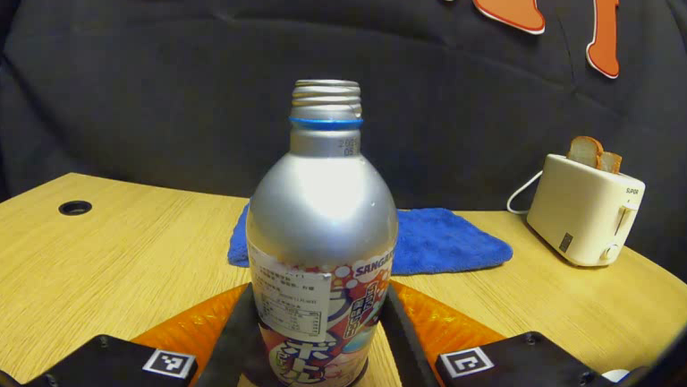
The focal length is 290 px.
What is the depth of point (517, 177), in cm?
34.1
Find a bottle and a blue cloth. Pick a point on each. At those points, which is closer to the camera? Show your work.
Bottle: at (323, 210), depth ≈ 8.2 cm
Blue cloth: at (442, 244), depth ≈ 23.2 cm
Comparison: 8.2 < 23.2
Closer to the camera: bottle
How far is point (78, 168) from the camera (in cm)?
30.2
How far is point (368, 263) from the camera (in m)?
0.084
